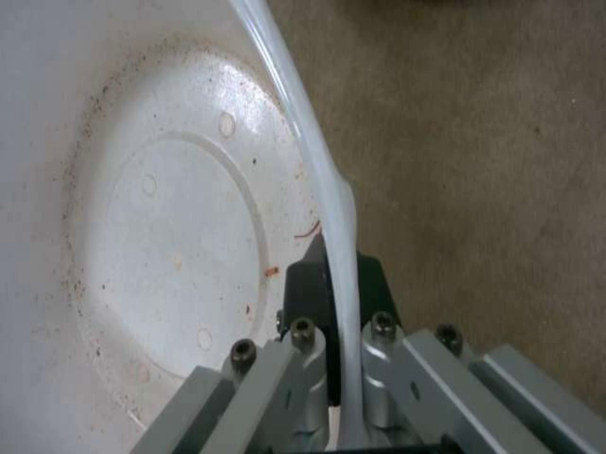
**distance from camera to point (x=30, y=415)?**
19.2cm

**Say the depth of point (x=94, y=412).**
20.3cm

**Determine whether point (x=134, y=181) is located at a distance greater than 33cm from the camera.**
No

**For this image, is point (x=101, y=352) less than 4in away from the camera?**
No

